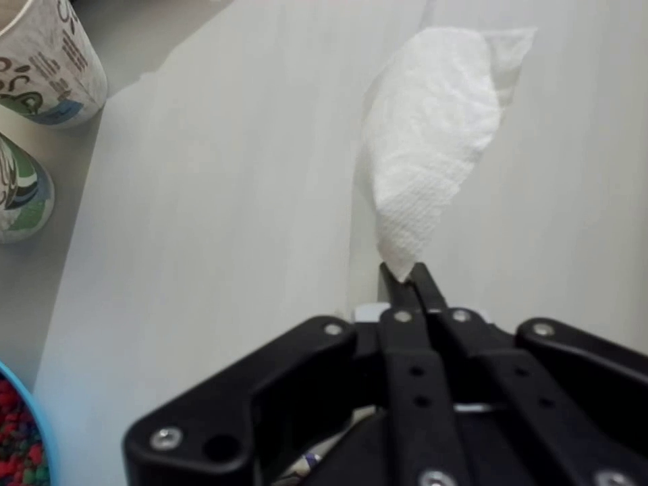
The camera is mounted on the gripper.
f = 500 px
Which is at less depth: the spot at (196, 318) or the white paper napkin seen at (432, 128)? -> the white paper napkin seen at (432, 128)
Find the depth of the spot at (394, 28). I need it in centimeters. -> 35.8 centimeters
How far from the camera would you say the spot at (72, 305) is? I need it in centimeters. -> 31.4 centimeters
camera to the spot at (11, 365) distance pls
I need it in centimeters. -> 30.5 centimeters
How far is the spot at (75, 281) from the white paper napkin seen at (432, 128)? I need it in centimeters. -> 25.9 centimeters
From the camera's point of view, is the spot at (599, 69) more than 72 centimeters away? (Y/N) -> N
